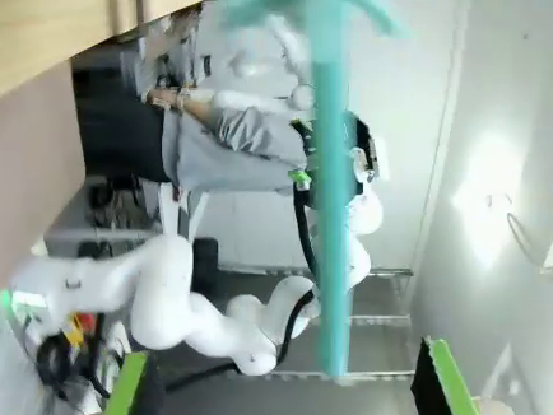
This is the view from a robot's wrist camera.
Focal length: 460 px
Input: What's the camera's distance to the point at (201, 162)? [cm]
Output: Approximately 157.6 centimetres.
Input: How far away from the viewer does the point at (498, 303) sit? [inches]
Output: Approximately 99.4 inches.
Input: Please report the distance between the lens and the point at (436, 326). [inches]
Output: Approximately 140.3 inches.
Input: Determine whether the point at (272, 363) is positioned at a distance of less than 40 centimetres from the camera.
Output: No.
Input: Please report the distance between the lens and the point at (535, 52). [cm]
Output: Approximately 213.4 centimetres.
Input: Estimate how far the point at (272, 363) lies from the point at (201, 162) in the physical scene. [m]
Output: Approximately 0.764 metres.
